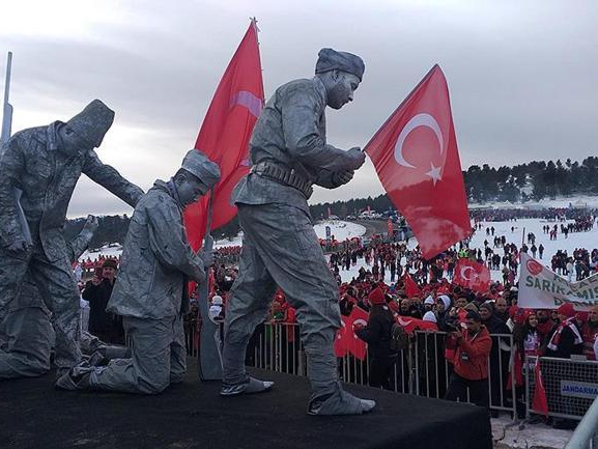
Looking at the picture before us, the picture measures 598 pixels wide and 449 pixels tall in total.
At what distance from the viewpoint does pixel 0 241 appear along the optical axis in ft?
15.1

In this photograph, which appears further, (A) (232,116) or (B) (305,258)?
(A) (232,116)

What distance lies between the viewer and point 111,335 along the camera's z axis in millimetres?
9193

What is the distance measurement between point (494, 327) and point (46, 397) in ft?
17.9

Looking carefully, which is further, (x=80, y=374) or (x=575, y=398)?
(x=575, y=398)

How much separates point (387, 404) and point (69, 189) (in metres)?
2.86

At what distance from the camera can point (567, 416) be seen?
6631mm

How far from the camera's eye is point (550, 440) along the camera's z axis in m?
6.25

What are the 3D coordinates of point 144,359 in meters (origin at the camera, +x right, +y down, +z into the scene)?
(-1.02, 0.89, 4.21)

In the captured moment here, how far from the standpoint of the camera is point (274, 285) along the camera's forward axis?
410cm

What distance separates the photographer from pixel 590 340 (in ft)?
25.4

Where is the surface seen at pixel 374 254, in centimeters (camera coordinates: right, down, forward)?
(447, 177, 3755)

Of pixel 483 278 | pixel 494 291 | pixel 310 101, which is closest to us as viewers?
pixel 310 101

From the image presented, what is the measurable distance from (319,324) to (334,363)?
241mm

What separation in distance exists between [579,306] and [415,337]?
2863mm

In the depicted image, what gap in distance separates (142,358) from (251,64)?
20.7 feet

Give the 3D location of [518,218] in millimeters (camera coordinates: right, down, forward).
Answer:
(25042, -711, 72237)

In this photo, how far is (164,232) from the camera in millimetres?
4252

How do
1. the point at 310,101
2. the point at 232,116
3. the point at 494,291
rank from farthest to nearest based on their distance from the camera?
the point at 494,291, the point at 232,116, the point at 310,101

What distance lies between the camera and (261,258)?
392 cm

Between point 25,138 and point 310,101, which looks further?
point 25,138

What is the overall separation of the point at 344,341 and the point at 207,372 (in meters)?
4.09

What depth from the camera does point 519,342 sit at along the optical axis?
7.54 meters
